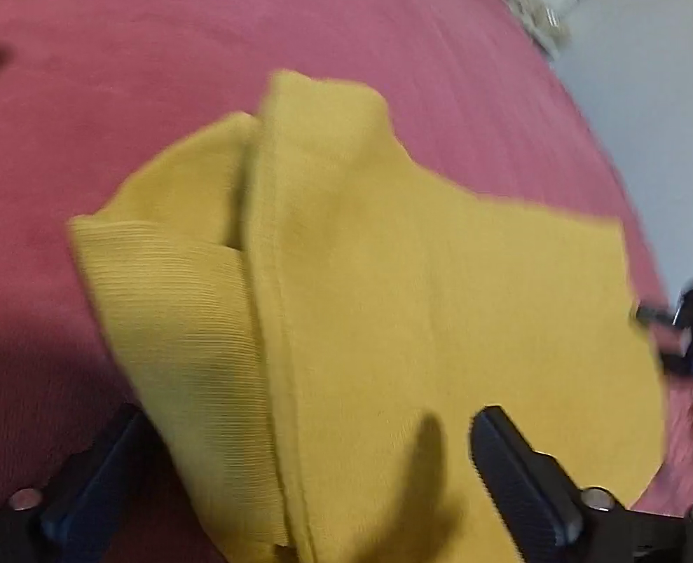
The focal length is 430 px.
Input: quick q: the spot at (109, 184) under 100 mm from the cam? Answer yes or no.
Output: no
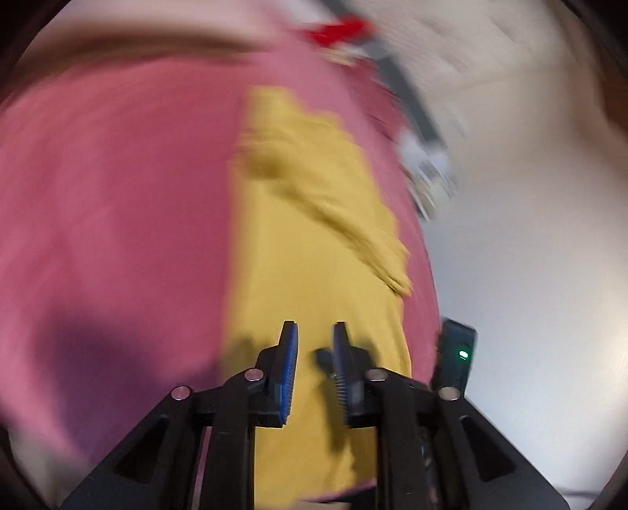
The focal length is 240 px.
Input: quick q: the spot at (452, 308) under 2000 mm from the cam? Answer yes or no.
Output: yes
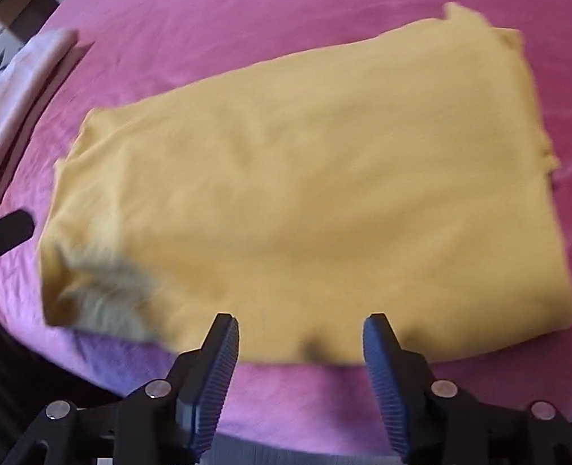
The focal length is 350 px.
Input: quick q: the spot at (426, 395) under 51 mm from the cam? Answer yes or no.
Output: no
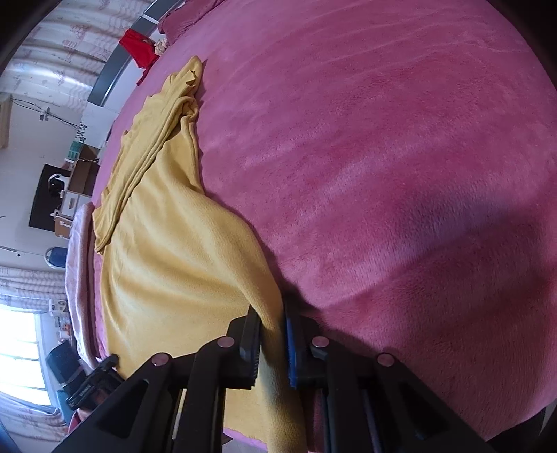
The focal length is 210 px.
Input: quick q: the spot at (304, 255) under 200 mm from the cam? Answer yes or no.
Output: yes
